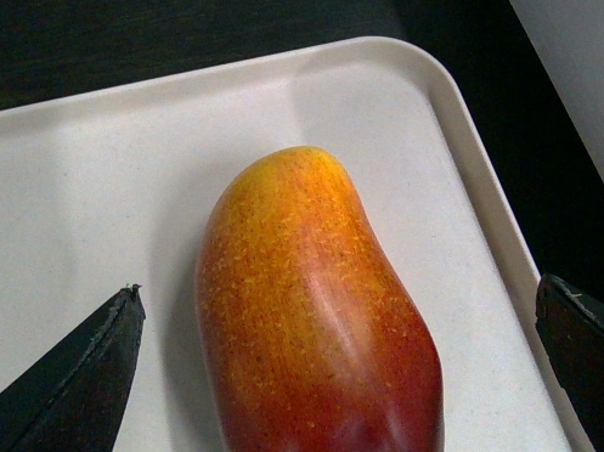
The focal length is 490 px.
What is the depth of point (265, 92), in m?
0.206
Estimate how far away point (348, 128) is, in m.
0.200
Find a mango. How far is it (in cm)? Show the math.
Position in the image: (317, 329)
Edge pixels: (201, 335), (408, 296)
Size in pixels = √((408 - 201)² + (335 - 296)²) = 211 px
Real size ≈ 5.6 cm
Distance = focal length × real size / size in pixels = 490 × 5.6 / 211 = 13.0 cm
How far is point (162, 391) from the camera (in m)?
0.164
